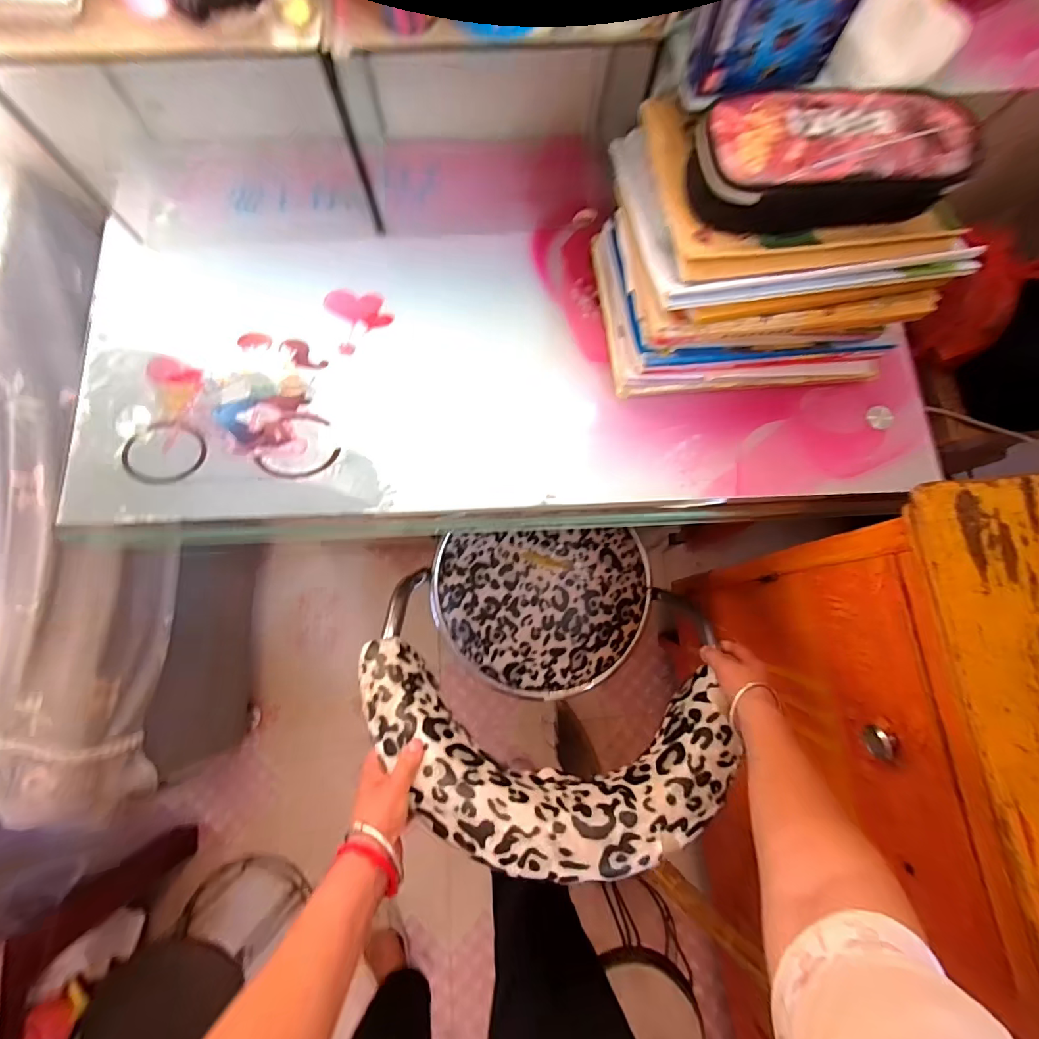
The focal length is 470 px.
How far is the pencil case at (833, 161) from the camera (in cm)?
39.7
